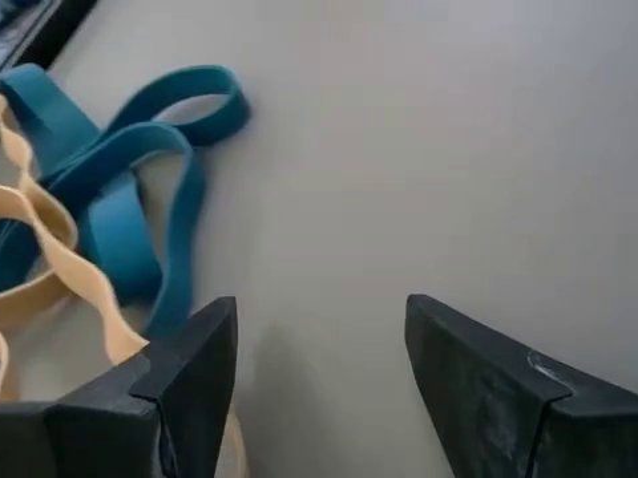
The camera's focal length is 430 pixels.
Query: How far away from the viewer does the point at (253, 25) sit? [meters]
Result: 0.19
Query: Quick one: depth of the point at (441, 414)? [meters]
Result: 0.09
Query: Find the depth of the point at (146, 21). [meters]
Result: 0.22
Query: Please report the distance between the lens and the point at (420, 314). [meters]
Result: 0.10
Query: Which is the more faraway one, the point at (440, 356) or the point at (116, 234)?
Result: point at (116, 234)
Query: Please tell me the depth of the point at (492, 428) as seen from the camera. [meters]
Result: 0.07
